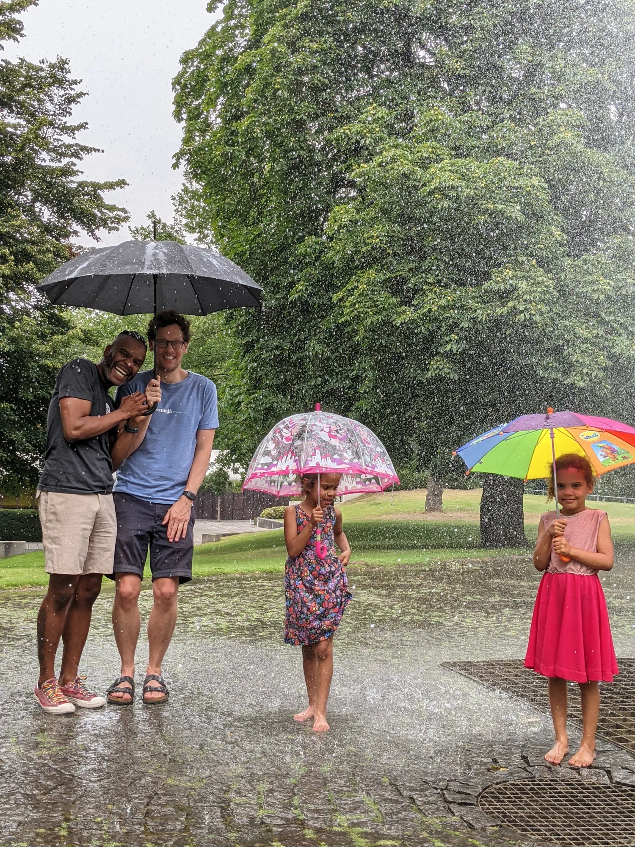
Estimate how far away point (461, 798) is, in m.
3.855
